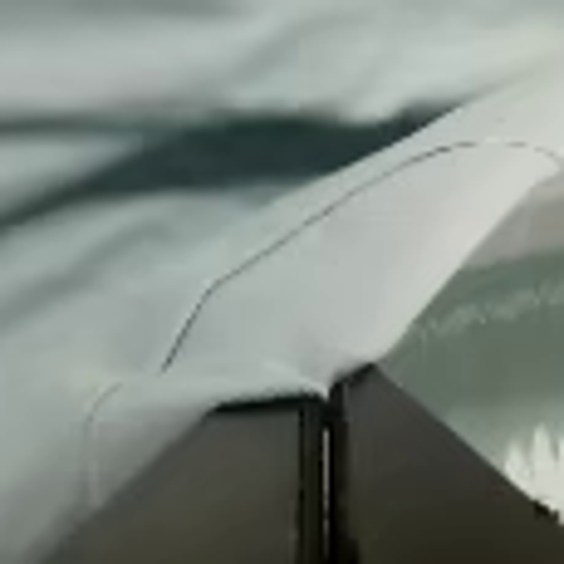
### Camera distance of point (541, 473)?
Around 49.3 centimetres.

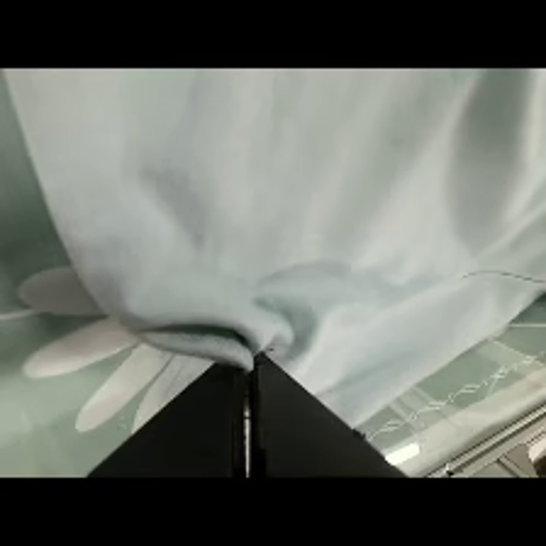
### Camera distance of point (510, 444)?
Around 44.1 centimetres.

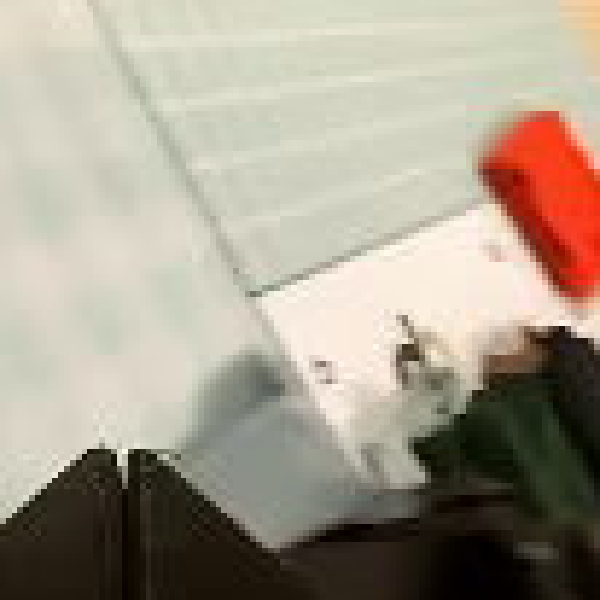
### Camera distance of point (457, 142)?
Around 133.6 centimetres.

